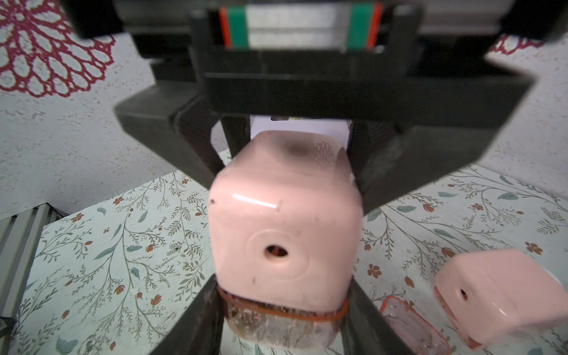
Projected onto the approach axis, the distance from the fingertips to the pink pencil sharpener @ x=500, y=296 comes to 3.7 cm.
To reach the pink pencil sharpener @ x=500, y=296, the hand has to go right.
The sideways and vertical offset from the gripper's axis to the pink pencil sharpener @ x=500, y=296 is 17.0 cm to the right and 6.1 cm down.
